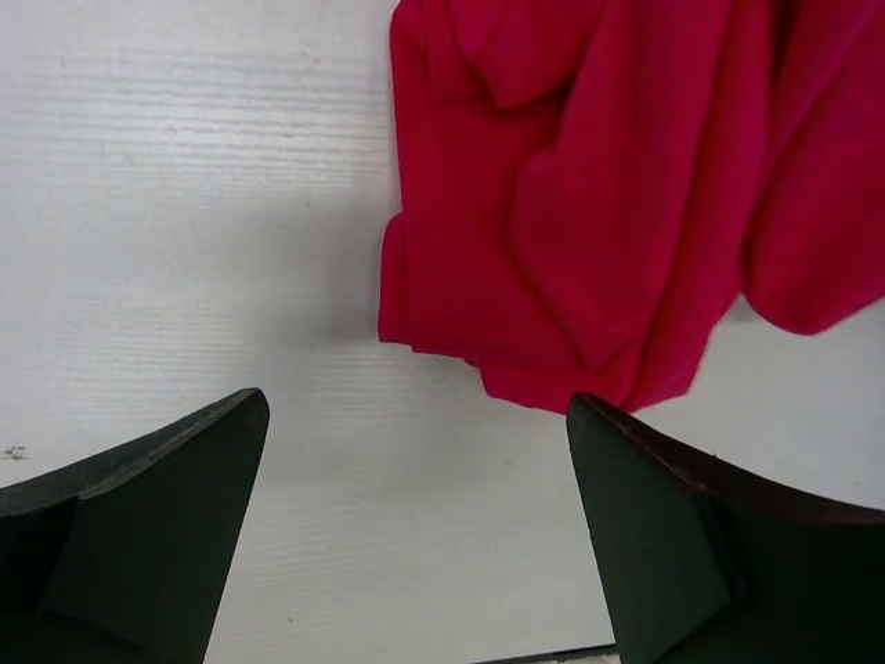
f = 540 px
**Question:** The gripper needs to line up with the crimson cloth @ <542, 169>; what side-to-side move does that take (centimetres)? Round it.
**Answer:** right 4 cm

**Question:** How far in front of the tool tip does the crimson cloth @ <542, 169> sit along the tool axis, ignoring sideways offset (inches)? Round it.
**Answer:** around 4 in

